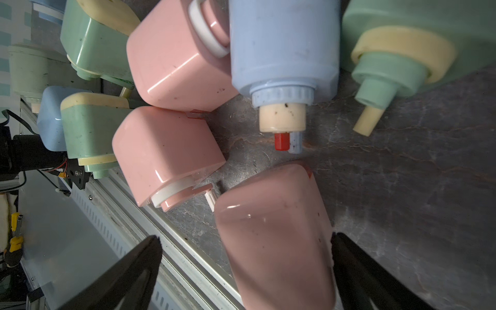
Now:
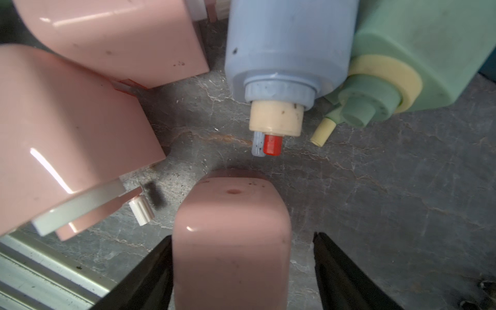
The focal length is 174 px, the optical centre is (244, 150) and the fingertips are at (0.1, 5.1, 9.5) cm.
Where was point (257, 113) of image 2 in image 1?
[261, 117]
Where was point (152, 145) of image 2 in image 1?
[213, 152]
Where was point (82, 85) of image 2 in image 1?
[167, 120]
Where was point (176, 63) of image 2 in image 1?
[218, 90]
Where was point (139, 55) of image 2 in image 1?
[192, 94]
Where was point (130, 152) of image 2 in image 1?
[195, 158]
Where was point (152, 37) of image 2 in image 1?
[193, 81]
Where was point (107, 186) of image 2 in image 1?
[182, 180]
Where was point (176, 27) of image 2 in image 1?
[205, 70]
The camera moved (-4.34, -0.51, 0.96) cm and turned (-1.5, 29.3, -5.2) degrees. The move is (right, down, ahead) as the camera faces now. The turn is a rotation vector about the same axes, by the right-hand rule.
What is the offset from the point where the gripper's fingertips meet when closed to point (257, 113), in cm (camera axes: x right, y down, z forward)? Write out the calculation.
Match in image 1: (261, 117)
Lens distortion: small
Without the rotation = (261, 117) rotated by (1.5, -29.3, 5.2) degrees = (171, 107)
Shift in x = 171 − 257 = -86 px
Pixels from centre = 171 − 244 = -73 px
Depth = (focal length × move right − pixels from centre × move ahead) / shift = (174 × (-4.34) − (-73) × 0.96) / (-86) = (-755.16 − (-70.08)) / (-86) = -685.08 / (-86) = 8.0 cm
Right of the camera = (x − centre x) × depth / focal length = (257 − 244) × 8.0 / 174 = 0.6 cm
Down from the camera = (y − centre y) × depth / focal length = (113 − 150) × 8.0 / 174 = -1.7 cm
Offset = (right, down, depth) − fingertips = (0.6, -1.7, 8.0) − (0.1, 5.1, 9.5) = (0.5, -6.8, -1.5) cm
Between the fingers? no
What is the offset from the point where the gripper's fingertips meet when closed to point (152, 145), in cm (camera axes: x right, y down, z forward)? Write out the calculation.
Match in image 1: (213, 152)
Lens distortion: small
Without the rotation = (213, 152) rotated by (1.5, -29.3, 5.2) degrees = (101, 139)
Shift in x = 101 − 152 = -51 px
Pixels from centre = 101 − 244 = -143 px
Depth = (focal length × move right − pixels from centre × move ahead) / shift = (174 × (-4.34) − (-143) × 0.96) / (-51) = (-755.16 − (-137.28)) / (-51) = -617.88 / (-51) = 12.1 cm
Right of the camera = (x − centre x) × depth / focal length = (152 − 244) × 12.1 / 174 = -6.4 cm
Down from the camera = (y − centre y) × depth / focal length = (145 − 150) × 12.1 / 174 = -0.3 cm
Offset = (right, down, depth) − fingertips = (-6.4, -0.3, 12.1) − (0.1, 5.1, 9.5) = (-6.5, -5.4, 2.6) cm
Between the fingers? no
